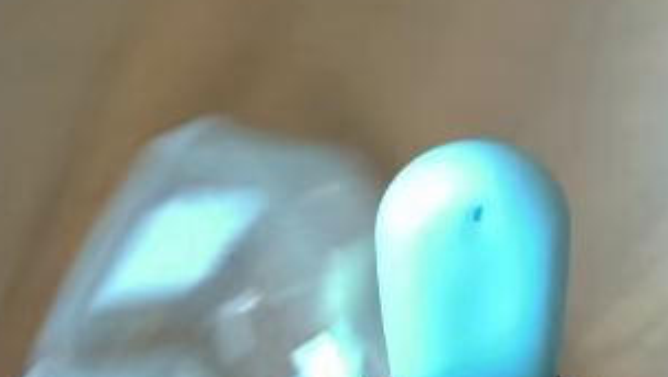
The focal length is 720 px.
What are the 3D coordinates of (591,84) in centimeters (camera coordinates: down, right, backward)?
(-4.6, 11.5, -30.5)

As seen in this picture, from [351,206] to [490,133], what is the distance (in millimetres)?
97

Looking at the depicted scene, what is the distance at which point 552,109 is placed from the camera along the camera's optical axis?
31.9 centimetres

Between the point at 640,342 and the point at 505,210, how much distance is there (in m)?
0.26

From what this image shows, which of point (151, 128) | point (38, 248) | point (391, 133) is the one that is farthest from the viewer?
point (38, 248)

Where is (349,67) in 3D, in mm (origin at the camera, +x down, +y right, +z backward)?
(-68, 10, -403)

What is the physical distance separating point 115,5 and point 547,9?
32.1 centimetres

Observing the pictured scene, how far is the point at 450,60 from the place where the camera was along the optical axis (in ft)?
1.17

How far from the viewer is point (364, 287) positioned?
1.314 feet

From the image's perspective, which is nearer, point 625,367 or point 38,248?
point 625,367

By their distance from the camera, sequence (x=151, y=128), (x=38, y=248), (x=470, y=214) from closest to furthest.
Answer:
(x=470, y=214) < (x=151, y=128) < (x=38, y=248)

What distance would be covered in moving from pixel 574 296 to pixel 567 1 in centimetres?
13.6

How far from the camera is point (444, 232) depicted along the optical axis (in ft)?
0.25

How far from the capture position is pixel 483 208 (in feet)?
0.24

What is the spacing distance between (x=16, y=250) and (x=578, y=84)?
0.51m

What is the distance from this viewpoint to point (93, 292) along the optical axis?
1.346 ft

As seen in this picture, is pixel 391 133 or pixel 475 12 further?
pixel 391 133

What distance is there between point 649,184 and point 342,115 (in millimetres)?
180

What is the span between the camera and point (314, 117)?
423mm

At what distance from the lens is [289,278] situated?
17.34 inches

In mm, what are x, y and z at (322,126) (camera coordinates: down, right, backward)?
(-36, -5, -418)

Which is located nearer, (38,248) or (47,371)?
(47,371)

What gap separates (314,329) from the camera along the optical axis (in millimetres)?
429
